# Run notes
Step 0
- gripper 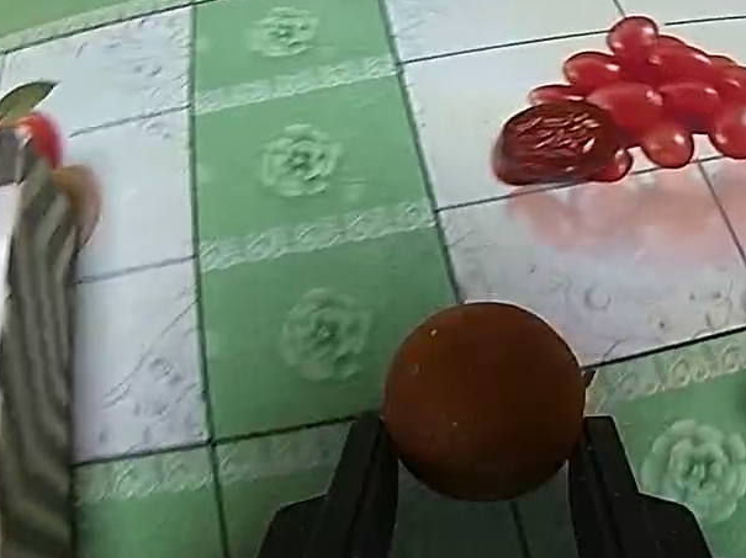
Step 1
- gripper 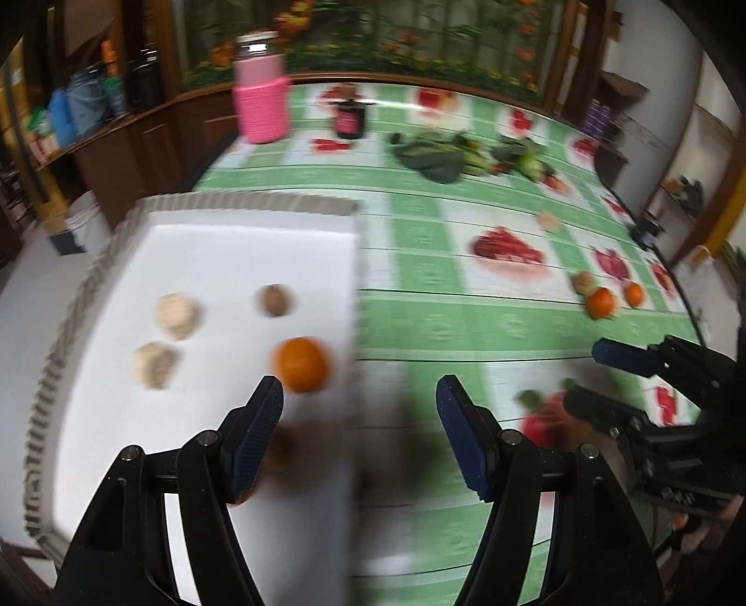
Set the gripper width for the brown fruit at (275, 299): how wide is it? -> 23 mm
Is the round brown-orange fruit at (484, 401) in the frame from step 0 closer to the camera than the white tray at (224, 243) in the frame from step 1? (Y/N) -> Y
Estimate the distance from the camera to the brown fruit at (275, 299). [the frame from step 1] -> 185 mm
